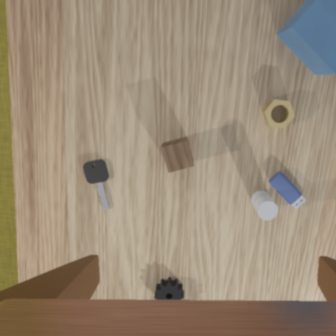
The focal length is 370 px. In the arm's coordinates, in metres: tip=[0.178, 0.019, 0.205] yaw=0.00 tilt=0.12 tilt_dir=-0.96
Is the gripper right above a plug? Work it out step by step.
Plug: pixel (287, 189)
Where the gripper would land: (194, 163)
Error right in the picture ≈ 0.094 m
Error up in the picture ≈ -0.026 m
Picture right, in the arm's axes = (cos(yaw), sin(yaw)) = (cos(0.00), sin(0.00)) = (1.000, 0.000)
Picture up, in the arm's axes = (-sin(yaw), cos(yaw)) = (0.000, 1.000)
Move = error right * picture right + error up * picture up = 0.094 * (1.000, 0.000) + (-0.026) * (0.000, 1.000) = (0.094, -0.026) m
Goal = tip + move = (0.178, 0.019) + (0.094, -0.026) = (0.272, -0.007) m
Length of the move = sqrt(0.094^2 + (-0.026)^2) = 0.098 m
Lined up (within 0.02 m)? 0.098 >= 0.02, so no
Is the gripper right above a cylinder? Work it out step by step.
Cylinder: pixel (264, 205)
Where the gripper would land: (194, 163)
Error right in the picture ≈ 0.066 m
Error up in the picture ≈ -0.034 m
Picture right, in the arm's axes = (cos(yaw), sin(yaw)) = (cos(0.00), sin(0.00)) = (1.000, 0.000)
Picture up, in the arm's axes = (-sin(yaw), cos(yaw)) = (0.000, 1.000)
Move = error right * picture right + error up * picture up = 0.066 * (1.000, 0.000) + (-0.034) * (0.000, 1.000) = (0.066, -0.034) m
Goal = tip + move = (0.178, 0.019) + (0.066, -0.034) = (0.244, -0.015) m
Length of the move = sqrt(0.066^2 + (-0.034)^2) = 0.074 m
Lined up (within 0.02 m)? 0.074 >= 0.02, so no
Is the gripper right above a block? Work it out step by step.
Block: pixel (177, 154)
Where the gripper would land: (194, 163)
Error right in the picture ≈ -0.016 m
Error up in the picture ≈ 0.014 m
Picture right, in the arm's axes = (cos(yaw), sin(yaw)) = (cos(0.00), sin(0.00)) = (1.000, 0.000)
Picture up, in the arm's axes = (-sin(yaw), cos(yaw)) = (0.000, 1.000)
Move = error right * picture right + error up * picture up = -0.016 * (1.000, 0.000) + 0.014 * (0.000, 1.000) = (-0.016, 0.014) m
Goal = tip + move = (0.178, 0.019) + (-0.016, 0.014) = (0.162, 0.033) m
Length of the move = sqrt((-0.016)^2 + 0.014^2) = 0.021 m
Lined up (within 0.02 m)? 0.021 >= 0.02, so no
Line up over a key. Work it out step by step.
Key: pixel (98, 177)
Where the gripper would land: (194, 163)
Error right in the picture ≈ -0.096 m
Error up in the picture ≈ -0.013 m
Picture right, in the arm's axes = (cos(yaw), sin(yaw)) = (cos(0.00), sin(0.00)) = (1.000, 0.000)
Picture up, in the arm's axes = (-sin(yaw), cos(yaw)) = (0.000, 1.000)
Move = error right * picture right + error up * picture up = -0.096 * (1.000, 0.000) + (-0.013) * (0.000, 1.000) = (-0.096, -0.013) m
Goal = tip + move = (0.178, 0.019) + (-0.096, -0.013) = (0.082, 0.006) m
Length of the move = sqrt((-0.096)^2 + (-0.013)^2) = 0.097 m
Lined up already (within 0.02 m)? 0.097 >= 0.02, so no
